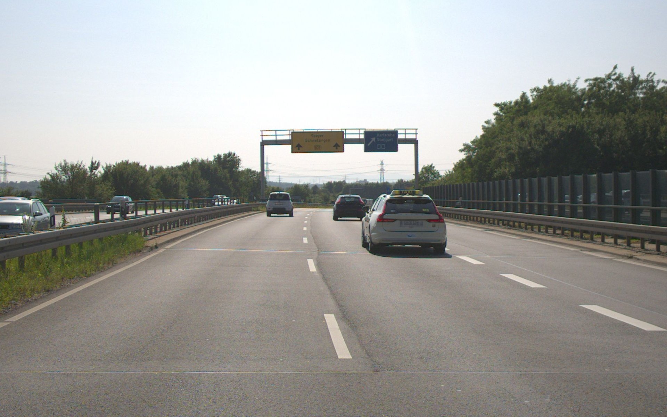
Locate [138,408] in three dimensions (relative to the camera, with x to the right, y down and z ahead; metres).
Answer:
(-1.35, 1.42, 8.34)

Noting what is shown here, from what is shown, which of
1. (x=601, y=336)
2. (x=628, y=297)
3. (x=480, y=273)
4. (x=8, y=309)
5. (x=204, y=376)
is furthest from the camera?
(x=480, y=273)

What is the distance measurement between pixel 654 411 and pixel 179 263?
675 inches

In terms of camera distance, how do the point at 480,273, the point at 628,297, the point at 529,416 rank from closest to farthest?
the point at 529,416, the point at 628,297, the point at 480,273

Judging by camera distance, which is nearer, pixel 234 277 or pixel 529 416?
pixel 529 416

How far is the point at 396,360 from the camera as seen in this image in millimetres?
10843

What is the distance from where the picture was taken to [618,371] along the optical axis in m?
10.3

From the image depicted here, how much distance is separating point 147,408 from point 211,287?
34.0 ft

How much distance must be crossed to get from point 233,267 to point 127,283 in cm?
442

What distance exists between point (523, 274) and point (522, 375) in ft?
40.8

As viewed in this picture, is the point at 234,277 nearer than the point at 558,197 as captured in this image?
Yes

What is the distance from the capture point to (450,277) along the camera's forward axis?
2143cm

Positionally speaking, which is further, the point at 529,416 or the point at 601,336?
the point at 601,336

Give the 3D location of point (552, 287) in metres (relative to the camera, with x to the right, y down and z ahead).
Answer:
(3.64, 1.36, 19.64)

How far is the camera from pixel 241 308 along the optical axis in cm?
1551

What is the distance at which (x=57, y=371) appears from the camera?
32.9 feet

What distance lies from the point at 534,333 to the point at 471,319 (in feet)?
4.95

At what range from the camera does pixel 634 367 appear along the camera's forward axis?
10.6 meters

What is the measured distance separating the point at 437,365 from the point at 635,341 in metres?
2.99

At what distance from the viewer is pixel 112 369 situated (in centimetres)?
1014

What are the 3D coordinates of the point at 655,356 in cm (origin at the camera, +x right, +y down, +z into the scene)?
(304, 142, 1115)

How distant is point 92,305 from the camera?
51.3ft

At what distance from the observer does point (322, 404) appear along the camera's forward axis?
8539mm
